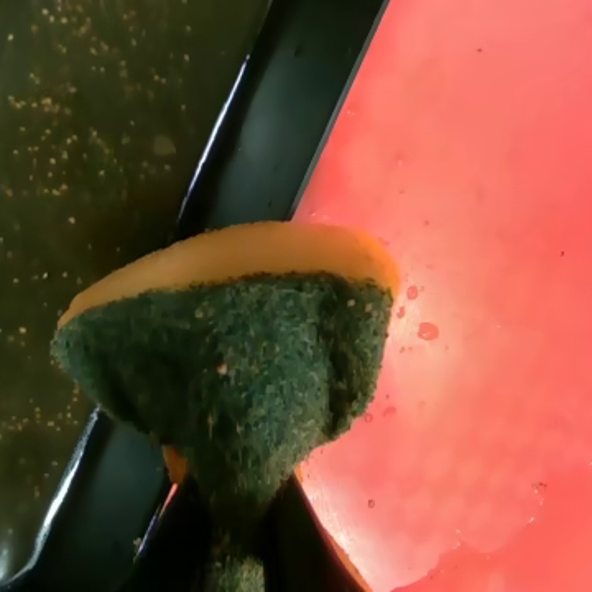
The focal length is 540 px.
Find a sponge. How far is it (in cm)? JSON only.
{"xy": [217, 344], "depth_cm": 7.5}
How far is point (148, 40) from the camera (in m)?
0.116
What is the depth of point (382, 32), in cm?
13.6
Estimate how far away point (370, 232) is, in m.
0.152
